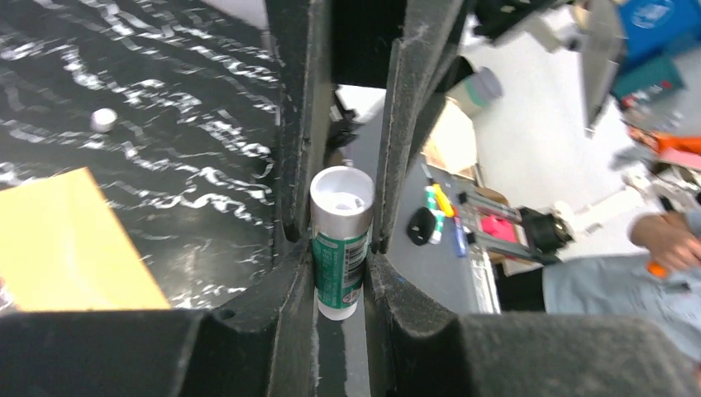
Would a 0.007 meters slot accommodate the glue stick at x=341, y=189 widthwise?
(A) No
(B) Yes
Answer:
(A)
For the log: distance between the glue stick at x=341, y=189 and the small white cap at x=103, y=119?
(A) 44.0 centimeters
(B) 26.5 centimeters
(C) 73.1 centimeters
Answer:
(A)
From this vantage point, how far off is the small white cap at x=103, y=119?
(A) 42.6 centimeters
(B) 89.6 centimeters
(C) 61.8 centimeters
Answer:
(A)
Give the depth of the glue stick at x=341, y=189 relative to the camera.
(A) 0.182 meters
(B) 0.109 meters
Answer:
(B)
